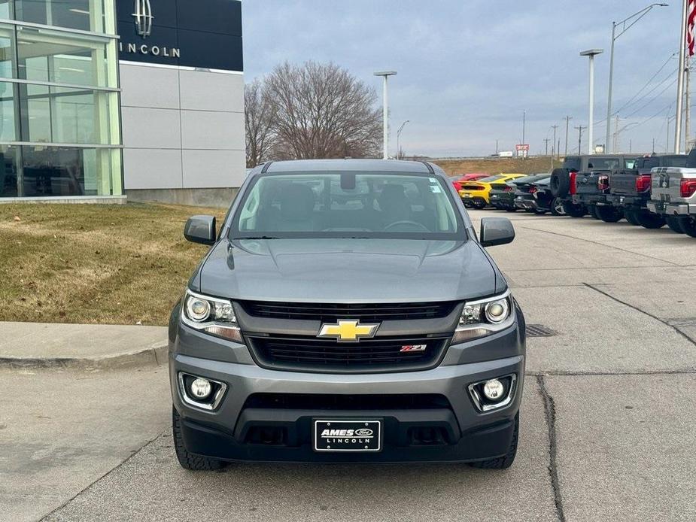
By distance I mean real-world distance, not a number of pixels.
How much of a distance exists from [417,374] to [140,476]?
1.77 meters

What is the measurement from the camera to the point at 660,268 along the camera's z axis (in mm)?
13008

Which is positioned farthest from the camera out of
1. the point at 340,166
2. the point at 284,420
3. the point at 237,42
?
the point at 237,42

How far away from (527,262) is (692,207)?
466 cm

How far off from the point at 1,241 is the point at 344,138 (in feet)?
175

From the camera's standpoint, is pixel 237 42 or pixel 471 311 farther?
pixel 237 42

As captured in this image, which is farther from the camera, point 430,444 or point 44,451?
point 44,451

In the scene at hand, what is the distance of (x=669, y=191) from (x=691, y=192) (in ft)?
2.10

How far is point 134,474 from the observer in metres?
4.38

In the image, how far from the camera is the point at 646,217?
20.4 meters

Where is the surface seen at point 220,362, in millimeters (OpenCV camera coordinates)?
(-617, 491, 3770)

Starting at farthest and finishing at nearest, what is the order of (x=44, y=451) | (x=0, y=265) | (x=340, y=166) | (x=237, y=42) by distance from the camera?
(x=237, y=42), (x=0, y=265), (x=340, y=166), (x=44, y=451)

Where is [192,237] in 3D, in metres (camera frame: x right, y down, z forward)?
(-1.04, -0.16, 5.19)

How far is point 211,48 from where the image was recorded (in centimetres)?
2884

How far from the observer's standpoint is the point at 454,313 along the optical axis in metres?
3.82

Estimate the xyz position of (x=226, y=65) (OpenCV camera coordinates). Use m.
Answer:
(-4.59, -7.40, 29.47)

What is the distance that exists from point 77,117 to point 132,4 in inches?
296

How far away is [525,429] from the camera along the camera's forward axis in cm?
512

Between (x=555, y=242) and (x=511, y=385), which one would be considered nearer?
(x=511, y=385)

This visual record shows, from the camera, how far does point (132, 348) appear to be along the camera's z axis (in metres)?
7.00

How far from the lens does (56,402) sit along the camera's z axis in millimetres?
5910

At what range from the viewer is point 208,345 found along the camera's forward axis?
3.82m

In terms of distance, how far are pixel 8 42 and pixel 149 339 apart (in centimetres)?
1418
